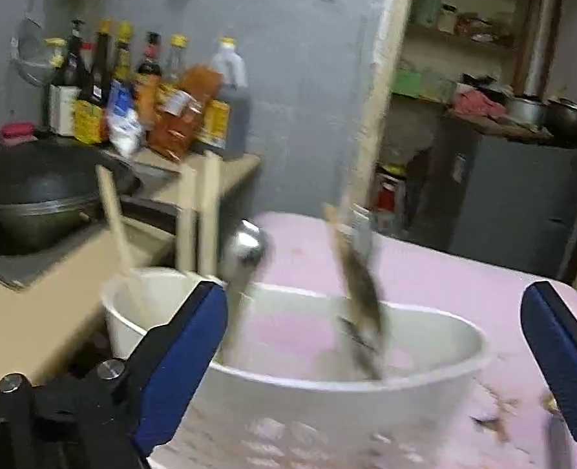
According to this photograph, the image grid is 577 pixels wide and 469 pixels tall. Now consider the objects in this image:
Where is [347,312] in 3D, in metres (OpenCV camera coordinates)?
(0.031, 0.042, 0.211)

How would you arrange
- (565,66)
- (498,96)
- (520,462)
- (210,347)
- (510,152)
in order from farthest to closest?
(498,96)
(565,66)
(510,152)
(520,462)
(210,347)

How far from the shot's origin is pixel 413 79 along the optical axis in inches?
71.36

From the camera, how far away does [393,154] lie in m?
2.068

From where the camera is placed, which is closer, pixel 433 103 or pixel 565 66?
pixel 565 66

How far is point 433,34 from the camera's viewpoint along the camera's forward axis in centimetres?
183.2

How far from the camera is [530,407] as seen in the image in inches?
11.18

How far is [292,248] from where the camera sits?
1.623ft

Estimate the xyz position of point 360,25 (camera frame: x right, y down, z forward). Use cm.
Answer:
(14.1, -44.3, 75.1)

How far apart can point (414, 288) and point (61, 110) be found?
2.490ft

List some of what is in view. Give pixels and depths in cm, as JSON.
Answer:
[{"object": "metal spoon", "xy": [242, 253], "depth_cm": 21.7}, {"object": "white utensil basket", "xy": [304, 415], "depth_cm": 15.3}]

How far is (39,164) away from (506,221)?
1319 mm

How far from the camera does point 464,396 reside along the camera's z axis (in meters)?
0.169

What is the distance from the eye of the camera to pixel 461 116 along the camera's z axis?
4.508 feet

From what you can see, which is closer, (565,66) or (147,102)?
(147,102)

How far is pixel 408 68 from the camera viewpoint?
1929 millimetres

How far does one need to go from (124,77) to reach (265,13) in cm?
34.9

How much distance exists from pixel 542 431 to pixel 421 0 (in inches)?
82.62
